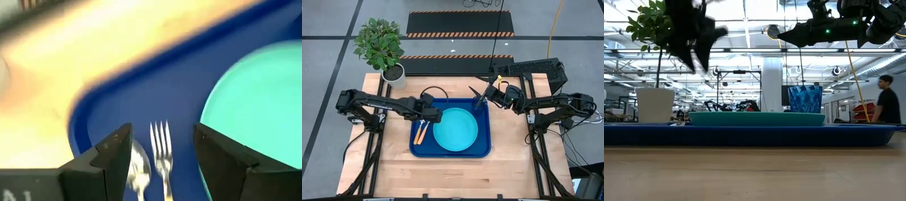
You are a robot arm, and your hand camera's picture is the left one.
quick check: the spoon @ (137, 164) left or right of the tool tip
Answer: The spoon @ (137, 164)? left.
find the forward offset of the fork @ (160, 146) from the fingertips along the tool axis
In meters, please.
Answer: Approximately 0.112 m.
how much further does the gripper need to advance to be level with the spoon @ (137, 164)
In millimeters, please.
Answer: It's 95 mm.
